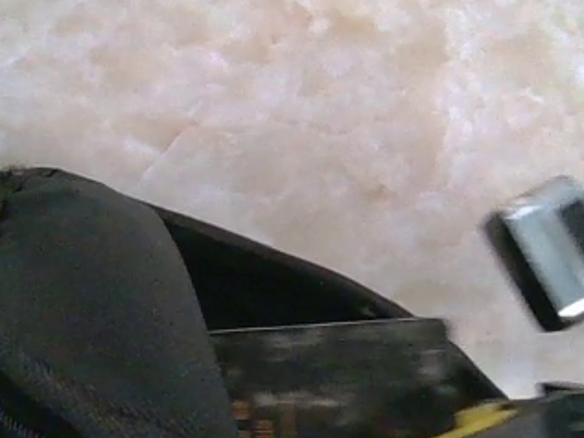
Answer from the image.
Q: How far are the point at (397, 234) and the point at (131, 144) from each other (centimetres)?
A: 17.9 cm or so.
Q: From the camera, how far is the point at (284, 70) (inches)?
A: 19.9 in or so.
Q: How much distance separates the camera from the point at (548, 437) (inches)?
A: 7.4 in.
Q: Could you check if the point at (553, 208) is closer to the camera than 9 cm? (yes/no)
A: no
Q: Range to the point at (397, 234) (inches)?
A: Its depth is about 18.6 in.
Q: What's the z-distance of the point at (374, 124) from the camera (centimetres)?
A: Estimated at 50.3 cm.
